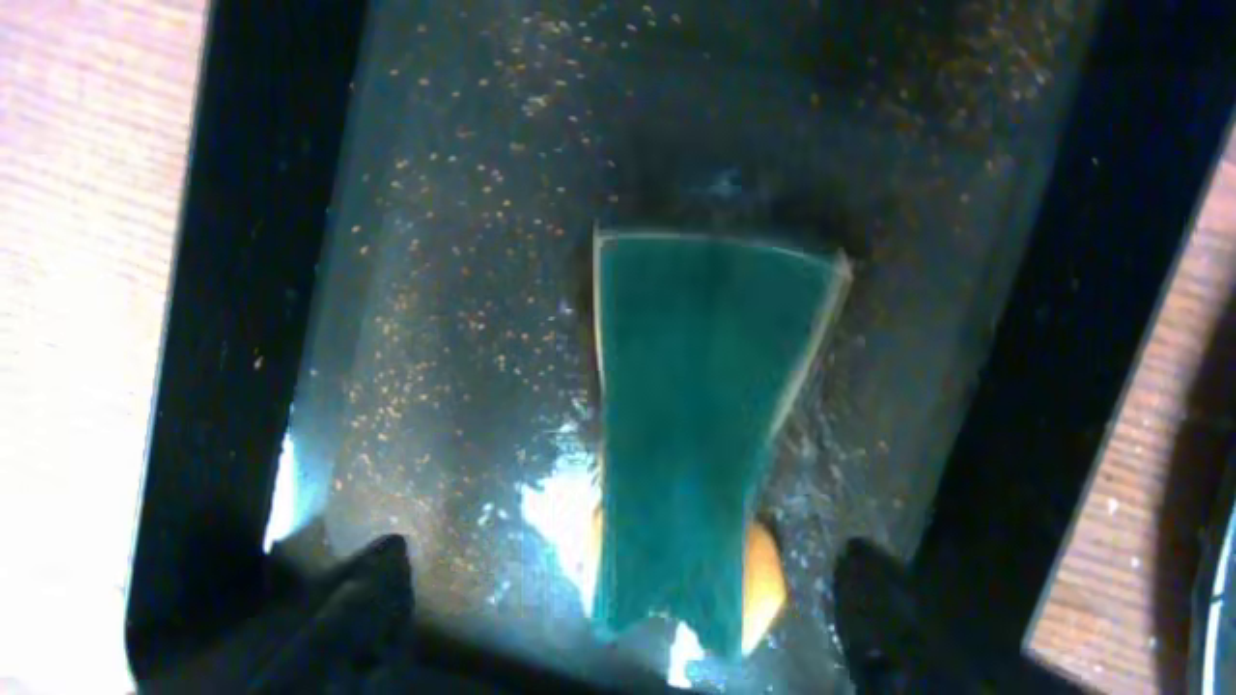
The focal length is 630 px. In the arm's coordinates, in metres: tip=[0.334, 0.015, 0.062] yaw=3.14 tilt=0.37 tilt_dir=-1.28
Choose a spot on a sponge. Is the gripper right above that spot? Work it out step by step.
Sponge: at (705, 404)
Going straight down, the gripper lands at: (649, 451)
Error right in the picture ≈ 0.014 m
Error up in the picture ≈ 0.019 m
Picture right, in the arm's axes = (cos(yaw), sin(yaw)) = (cos(3.14), sin(3.14)) = (-1.000, 0.002)
Picture up, in the arm's axes = (-sin(yaw), cos(yaw)) = (-0.002, -1.000)
Move = error right × picture right + error up × picture up = 0.014 × (-1.000, 0.002) + 0.019 × (-0.002, -1.000) = (-0.014, -0.019) m
Goal = tip + move = (0.334, 0.015) + (-0.014, -0.019) = (0.320, -0.004) m
Length of the move = √((-0.014)² + (-0.019)²) = 0.024 m
Lined up (within 0.02 m)? 0.024 ≥ 0.02, so no
